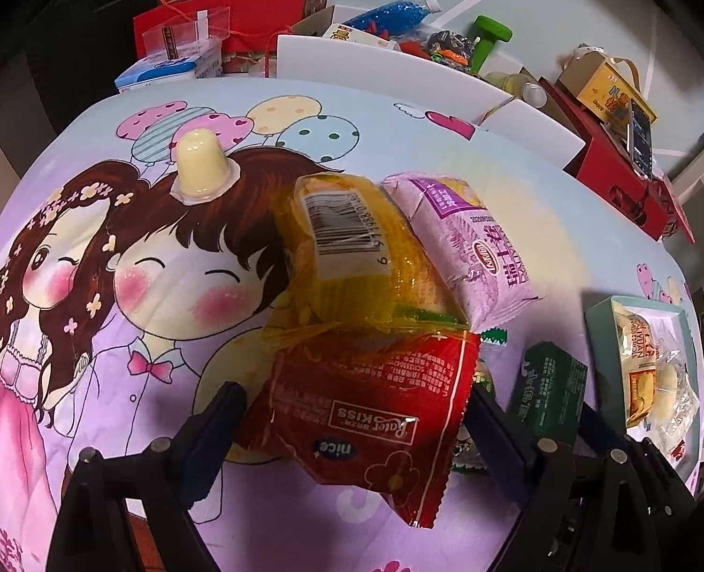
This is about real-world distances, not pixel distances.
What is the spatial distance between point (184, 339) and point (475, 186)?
0.220 meters

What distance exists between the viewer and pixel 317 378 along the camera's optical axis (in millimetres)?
91

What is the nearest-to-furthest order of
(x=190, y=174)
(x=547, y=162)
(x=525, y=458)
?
(x=525, y=458) → (x=190, y=174) → (x=547, y=162)

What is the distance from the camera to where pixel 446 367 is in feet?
0.310

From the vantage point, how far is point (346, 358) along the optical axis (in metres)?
0.094

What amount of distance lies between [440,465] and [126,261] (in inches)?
7.16

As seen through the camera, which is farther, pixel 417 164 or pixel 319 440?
pixel 417 164

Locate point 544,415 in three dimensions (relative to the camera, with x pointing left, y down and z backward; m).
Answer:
(-0.100, 0.065, -0.113)

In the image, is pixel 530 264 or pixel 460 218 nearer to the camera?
pixel 460 218

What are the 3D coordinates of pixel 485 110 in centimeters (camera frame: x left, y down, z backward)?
(-15.6, -21.2, -27.0)

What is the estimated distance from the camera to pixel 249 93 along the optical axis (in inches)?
8.38

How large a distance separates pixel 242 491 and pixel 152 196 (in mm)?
178

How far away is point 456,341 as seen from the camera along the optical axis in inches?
3.94

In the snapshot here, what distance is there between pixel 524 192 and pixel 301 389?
0.811 ft

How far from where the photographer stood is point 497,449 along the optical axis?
2.90 inches

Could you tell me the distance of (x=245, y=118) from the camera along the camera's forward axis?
19.4cm

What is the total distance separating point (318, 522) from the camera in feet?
0.314
